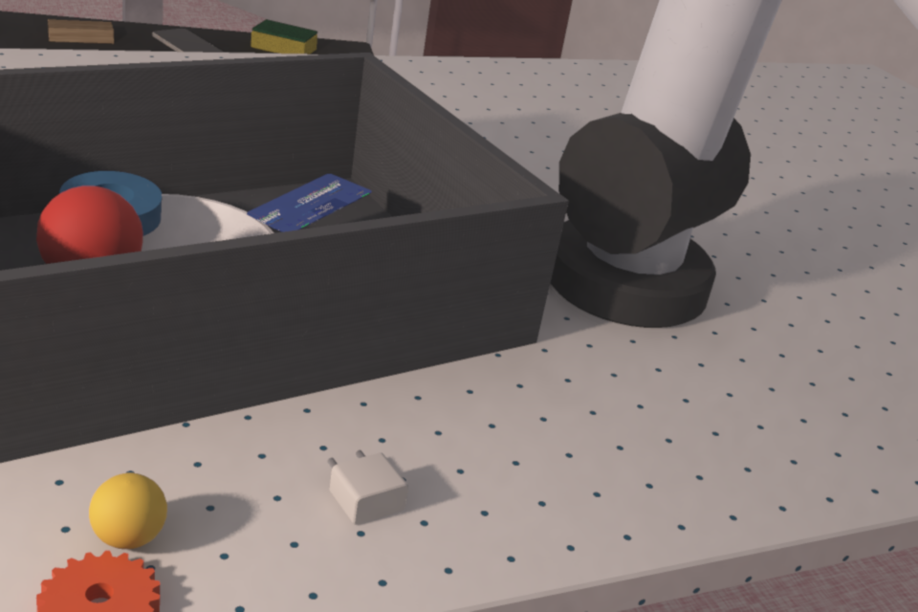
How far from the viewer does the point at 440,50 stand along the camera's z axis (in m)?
2.913

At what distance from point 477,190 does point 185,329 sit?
11.02 inches

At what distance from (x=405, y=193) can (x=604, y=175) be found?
0.611ft

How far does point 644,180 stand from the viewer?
0.798 meters

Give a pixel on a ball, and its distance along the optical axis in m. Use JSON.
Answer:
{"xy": [127, 511], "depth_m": 0.552}

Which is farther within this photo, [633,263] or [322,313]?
[633,263]

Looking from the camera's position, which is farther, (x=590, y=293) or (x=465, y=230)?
(x=590, y=293)

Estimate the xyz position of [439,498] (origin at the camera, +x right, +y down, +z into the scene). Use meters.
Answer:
(-0.012, 0.116, 0.647)

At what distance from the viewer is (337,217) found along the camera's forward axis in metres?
0.932

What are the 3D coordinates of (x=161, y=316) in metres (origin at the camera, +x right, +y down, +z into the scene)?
(-0.172, 0.006, 0.622)

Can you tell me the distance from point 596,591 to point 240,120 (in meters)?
0.512

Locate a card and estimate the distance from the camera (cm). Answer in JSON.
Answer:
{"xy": [309, 203], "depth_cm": 84.3}

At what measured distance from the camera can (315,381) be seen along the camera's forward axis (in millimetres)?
712

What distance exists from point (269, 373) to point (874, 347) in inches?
19.85

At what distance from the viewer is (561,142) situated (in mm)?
1171

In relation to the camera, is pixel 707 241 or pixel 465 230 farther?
pixel 707 241

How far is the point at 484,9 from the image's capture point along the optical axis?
114.04 inches

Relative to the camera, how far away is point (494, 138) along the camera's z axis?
3.777 ft

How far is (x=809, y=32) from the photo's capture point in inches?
104.86
